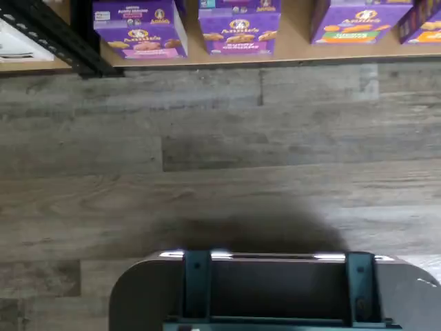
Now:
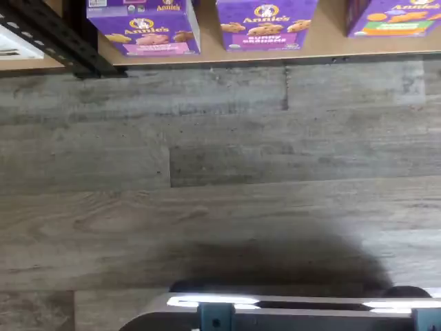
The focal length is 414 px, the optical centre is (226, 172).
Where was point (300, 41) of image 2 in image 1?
[271, 48]
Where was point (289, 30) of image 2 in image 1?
[259, 39]
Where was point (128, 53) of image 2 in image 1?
[126, 57]
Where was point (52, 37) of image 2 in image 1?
[63, 44]
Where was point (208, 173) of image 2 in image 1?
[195, 159]
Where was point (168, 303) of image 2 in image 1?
[160, 255]
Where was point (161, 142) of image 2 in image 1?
[155, 133]
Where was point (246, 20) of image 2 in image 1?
[224, 31]
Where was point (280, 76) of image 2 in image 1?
[256, 77]
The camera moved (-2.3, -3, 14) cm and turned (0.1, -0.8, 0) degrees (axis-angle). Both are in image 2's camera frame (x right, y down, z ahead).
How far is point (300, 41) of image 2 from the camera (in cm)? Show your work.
Match in image 1: (271, 48)
Lens distortion: small
With the camera's turn undone = (271, 48) rotated by (-0.1, 0.8, 0) degrees = (277, 49)
Parallax in x = 277 − 300 = -23 px
Pixels from centre = 277 − 226 = 51 px
Depth = (focal length × move right − pixels from centre × move ahead) ÷ parallax = (414 × (-2.3) − 51 × 14) ÷ (-23) = (-952.2 − 714) ÷ (-23) = -1666.2 ÷ (-23) = 72.4 cm
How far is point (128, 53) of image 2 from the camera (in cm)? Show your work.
Match in image 1: (126, 57)
Lens distortion: small
With the camera's turn undone = (126, 57) rotated by (-0.1, 0.8, 0) degrees = (132, 58)
Parallax in y = 58 − 53 = 5 px, too small to triangulate
Depth ≈ 73.3 cm
